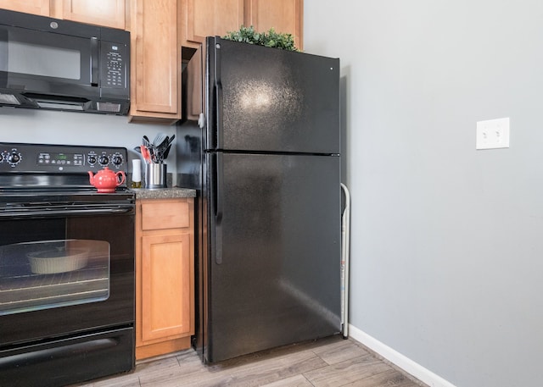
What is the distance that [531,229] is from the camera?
1172 mm

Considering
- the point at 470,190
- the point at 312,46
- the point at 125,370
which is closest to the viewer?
the point at 470,190

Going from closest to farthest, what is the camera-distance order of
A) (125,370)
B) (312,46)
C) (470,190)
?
(470,190) → (125,370) → (312,46)

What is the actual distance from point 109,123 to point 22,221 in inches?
35.5

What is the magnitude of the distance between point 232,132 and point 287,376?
3.96 feet

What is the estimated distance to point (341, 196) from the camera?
2043mm

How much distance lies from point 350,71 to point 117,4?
4.48ft

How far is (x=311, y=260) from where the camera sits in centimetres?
182

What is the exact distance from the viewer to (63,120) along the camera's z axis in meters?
2.00

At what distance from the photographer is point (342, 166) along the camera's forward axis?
6.77 ft

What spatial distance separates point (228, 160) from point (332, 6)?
1294mm

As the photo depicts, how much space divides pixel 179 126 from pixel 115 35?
603 millimetres

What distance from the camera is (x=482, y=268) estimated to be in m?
1.32

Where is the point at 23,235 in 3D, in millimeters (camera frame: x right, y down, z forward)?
(-1046, 179, 1408)

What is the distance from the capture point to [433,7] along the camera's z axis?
59.1 inches

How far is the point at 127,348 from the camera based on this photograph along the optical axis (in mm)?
1608

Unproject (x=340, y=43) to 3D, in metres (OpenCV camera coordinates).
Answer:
(0.43, -0.93, 2.06)

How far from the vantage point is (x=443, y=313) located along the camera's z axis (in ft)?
4.84

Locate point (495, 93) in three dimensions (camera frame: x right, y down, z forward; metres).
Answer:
(0.85, -0.38, 1.27)

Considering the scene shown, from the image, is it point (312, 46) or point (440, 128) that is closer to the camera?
point (440, 128)

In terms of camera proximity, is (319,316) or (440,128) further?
(319,316)

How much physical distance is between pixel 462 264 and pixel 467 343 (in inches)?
12.7

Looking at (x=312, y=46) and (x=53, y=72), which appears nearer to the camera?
(x=53, y=72)
